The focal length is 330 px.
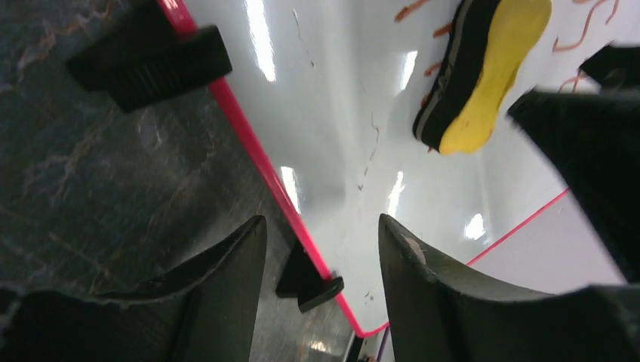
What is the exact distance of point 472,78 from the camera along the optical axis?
0.141 meters

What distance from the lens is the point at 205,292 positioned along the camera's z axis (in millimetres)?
70

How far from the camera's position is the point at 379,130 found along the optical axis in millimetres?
151

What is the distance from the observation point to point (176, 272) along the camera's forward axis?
84 millimetres

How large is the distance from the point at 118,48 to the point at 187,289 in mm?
64

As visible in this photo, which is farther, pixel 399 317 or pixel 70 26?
pixel 399 317

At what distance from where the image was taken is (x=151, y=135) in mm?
110

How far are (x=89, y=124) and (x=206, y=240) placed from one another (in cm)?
6.6

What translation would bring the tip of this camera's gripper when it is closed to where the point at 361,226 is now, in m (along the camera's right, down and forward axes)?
(0.023, 0.007, 0.041)

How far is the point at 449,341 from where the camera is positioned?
0.066 metres

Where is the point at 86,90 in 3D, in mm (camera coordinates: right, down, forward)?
(-66, -26, 90)

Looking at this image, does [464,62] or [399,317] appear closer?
[399,317]

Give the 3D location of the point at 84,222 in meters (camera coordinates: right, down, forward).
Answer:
(-0.069, 0.012, 0.093)

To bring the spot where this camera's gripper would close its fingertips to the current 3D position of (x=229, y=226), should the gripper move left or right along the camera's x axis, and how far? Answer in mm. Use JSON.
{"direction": "left", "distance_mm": 43}

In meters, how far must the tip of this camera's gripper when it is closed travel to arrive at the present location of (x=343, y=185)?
0.024

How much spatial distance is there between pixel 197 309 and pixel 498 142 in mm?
211

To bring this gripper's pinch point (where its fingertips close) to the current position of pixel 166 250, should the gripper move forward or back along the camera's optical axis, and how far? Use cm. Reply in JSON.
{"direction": "back", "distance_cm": 2.9}

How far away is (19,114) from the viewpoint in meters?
0.077

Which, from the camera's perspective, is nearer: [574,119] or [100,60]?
[100,60]

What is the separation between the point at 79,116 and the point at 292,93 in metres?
0.065

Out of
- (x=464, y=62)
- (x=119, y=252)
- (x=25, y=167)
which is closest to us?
(x=25, y=167)

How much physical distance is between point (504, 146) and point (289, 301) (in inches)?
7.06

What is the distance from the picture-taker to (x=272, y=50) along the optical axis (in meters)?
0.106

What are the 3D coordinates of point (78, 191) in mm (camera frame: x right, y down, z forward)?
(-69, 3, 90)

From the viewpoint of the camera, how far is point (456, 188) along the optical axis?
22.1 cm

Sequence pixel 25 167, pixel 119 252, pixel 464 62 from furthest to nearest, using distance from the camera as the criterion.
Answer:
pixel 464 62, pixel 119 252, pixel 25 167

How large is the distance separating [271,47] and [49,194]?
2.94 inches
